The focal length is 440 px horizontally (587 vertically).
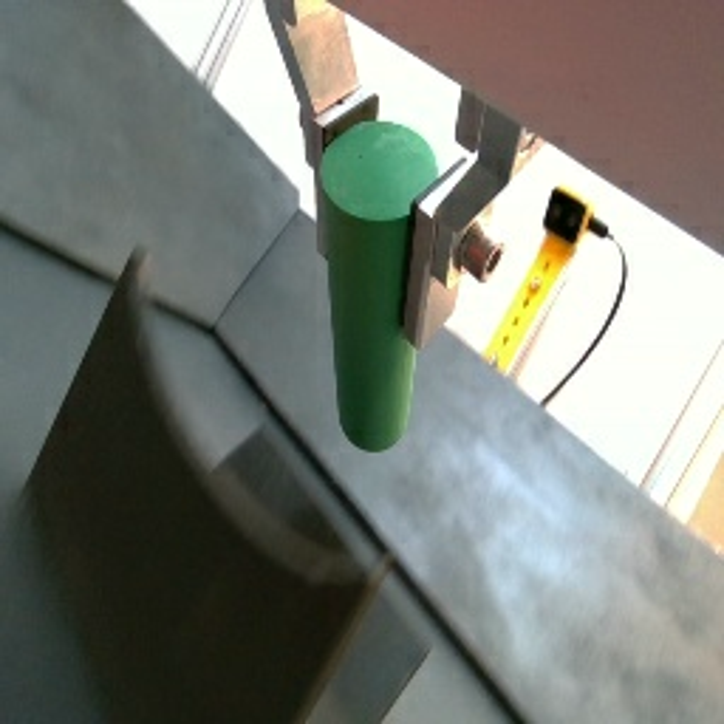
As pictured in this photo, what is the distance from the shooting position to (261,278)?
506 mm

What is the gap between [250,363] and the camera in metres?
0.428

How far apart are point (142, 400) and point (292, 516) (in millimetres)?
96

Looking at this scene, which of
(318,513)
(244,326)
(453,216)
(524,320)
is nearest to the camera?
(453,216)

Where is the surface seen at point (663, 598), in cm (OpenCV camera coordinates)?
(22.2, 12.5, 31.4)

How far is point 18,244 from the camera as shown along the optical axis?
305 mm

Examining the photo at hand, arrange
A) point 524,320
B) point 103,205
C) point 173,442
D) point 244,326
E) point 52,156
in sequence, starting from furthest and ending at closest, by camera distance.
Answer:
point 524,320 → point 244,326 → point 103,205 → point 52,156 → point 173,442

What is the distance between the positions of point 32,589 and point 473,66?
156 mm

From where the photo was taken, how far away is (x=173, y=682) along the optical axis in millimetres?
110

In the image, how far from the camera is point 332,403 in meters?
0.402

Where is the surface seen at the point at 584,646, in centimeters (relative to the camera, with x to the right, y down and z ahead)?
(15.3, 14.0, 29.0)

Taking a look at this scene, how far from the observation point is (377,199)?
112 mm

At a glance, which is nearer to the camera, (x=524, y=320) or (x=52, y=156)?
(x=52, y=156)

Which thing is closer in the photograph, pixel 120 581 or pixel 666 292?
pixel 120 581

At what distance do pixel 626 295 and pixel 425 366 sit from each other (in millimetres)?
249

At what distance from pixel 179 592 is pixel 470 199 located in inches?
4.09

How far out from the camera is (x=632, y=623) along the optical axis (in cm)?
30.1

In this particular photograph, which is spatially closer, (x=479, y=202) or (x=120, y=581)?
(x=479, y=202)

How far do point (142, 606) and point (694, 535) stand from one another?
15.76 inches

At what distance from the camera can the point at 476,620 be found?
297mm

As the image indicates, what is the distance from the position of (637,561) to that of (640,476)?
115 millimetres

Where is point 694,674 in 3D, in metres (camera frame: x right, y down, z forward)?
(0.221, 0.151, 0.286)

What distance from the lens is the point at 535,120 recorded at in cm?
7.1
